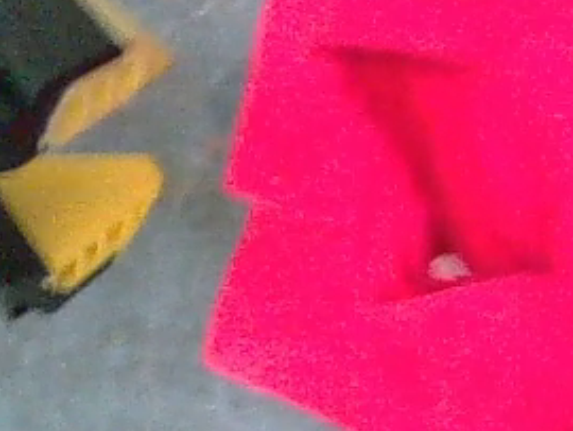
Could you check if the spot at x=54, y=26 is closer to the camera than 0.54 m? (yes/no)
Yes
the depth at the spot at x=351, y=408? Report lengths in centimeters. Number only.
28.6
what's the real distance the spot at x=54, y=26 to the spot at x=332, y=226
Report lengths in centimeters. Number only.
10.1
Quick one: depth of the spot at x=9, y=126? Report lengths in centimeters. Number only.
24.4
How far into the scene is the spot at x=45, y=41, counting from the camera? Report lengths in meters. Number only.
0.257
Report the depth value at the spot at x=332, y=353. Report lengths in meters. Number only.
0.292
